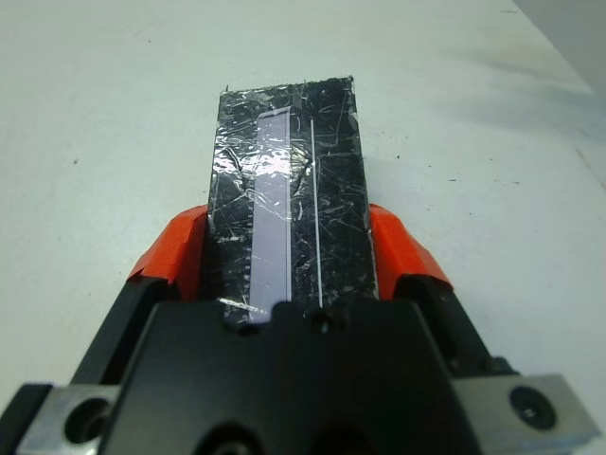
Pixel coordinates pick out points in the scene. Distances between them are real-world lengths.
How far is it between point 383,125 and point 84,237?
0.21m

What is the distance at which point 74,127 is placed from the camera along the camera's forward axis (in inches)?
7.77

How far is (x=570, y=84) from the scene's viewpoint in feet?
0.81

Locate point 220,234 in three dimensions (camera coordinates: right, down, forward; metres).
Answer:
(-0.025, -0.002, 0.110)

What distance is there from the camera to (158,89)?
219 mm

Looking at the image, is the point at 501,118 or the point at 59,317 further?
the point at 501,118

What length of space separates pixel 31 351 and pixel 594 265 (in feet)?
0.94

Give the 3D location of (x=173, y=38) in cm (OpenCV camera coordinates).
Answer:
(-10.0, -17.9, 25.4)

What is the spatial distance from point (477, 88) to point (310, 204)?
0.23m

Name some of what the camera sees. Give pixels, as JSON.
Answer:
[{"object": "lid", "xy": [290, 198]}]

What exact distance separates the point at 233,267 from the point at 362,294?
0.05m

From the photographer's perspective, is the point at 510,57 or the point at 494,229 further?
the point at 510,57

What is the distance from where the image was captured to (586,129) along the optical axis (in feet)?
0.69

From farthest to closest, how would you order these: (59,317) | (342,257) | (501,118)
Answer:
(501,118) > (59,317) > (342,257)

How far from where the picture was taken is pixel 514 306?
0.14 metres

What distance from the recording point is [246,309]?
3.84 inches

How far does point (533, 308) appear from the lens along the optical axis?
0.14 meters

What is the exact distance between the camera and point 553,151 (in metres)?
0.20
